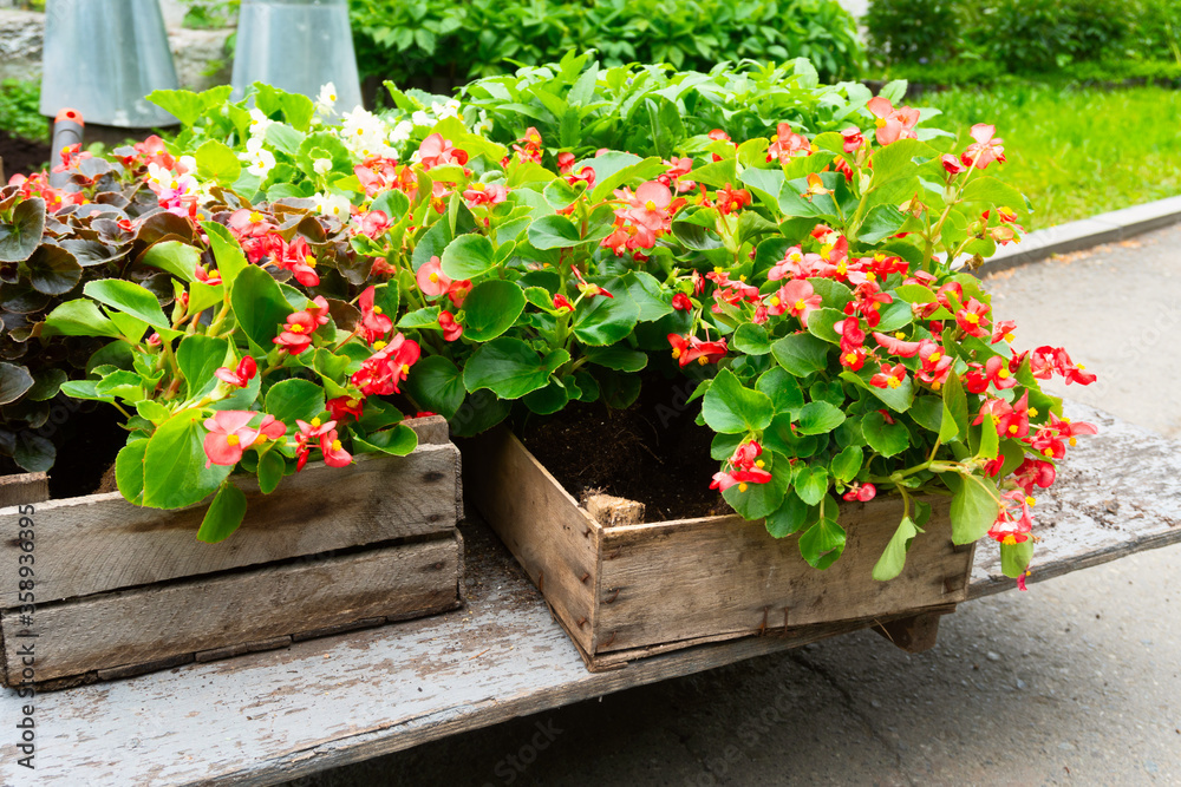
Give an estimate of the overall length of the pink begonia flower located at (236, 434). Answer in centimeters. Number only.
6
Please tell me the depth of the wooden crate located at (702, 568) as seen from the camera. Answer in centimeters. Number only.
106
